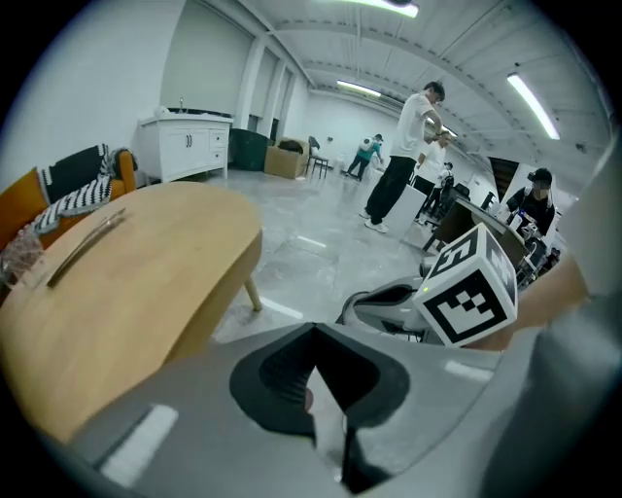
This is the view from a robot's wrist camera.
Q: Which is the far one, the spot at pixel (370, 224) or the spot at pixel (213, 216)?
A: Looks like the spot at pixel (370, 224).
Q: Camera distance of the spot at pixel (284, 254)?
A: About 3 feet.
Q: What distance separates the spot at pixel (343, 231) from the camera?
A: Maybe 4 feet.
Q: Distance of the spot at pixel (431, 238) from the lens?
A: Its depth is about 5 feet.
Q: Is the spot at pixel (352, 192) at a shallower depth than the spot at pixel (188, 280)?
A: no
Q: Give an estimate of the distance between the spot at pixel (352, 192) and the spot at pixel (370, 224).
A: ~5 feet
